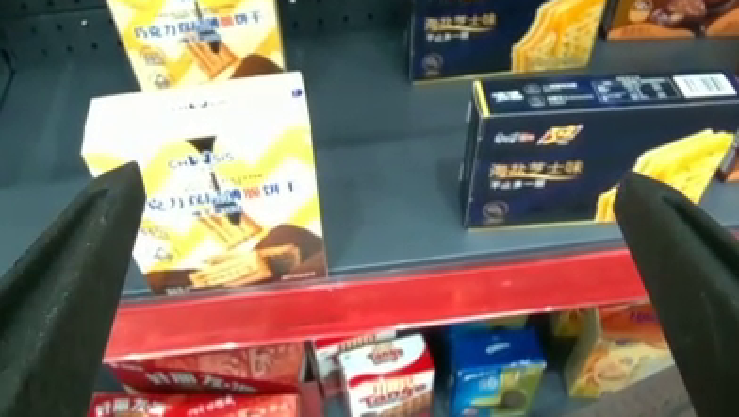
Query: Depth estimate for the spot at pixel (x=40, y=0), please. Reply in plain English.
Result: Seen from the camera, the spot at pixel (x=40, y=0) lies at a depth of 526 mm.
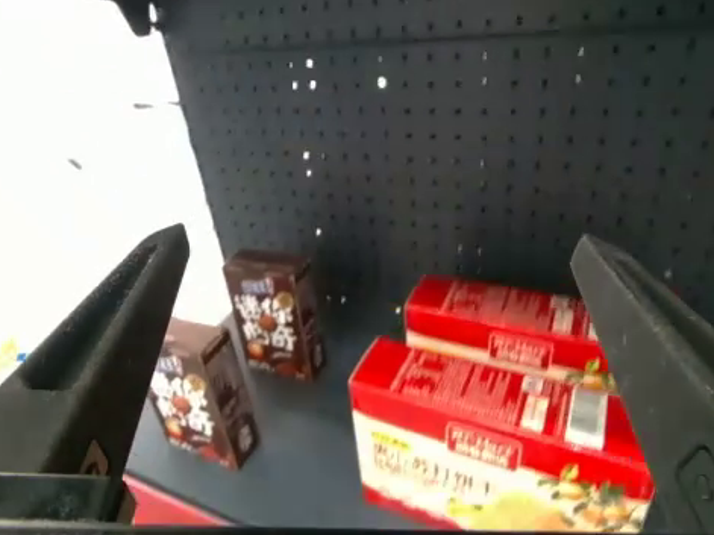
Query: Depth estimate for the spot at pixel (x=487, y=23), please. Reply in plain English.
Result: Seen from the camera, the spot at pixel (x=487, y=23) lies at a depth of 432 mm.
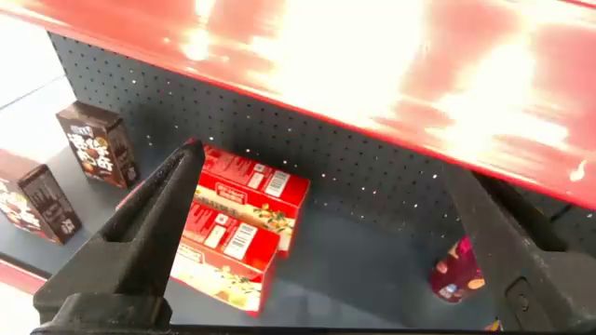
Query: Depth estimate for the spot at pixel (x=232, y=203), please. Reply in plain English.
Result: Seen from the camera, the spot at pixel (x=232, y=203) lies at a depth of 472 mm.
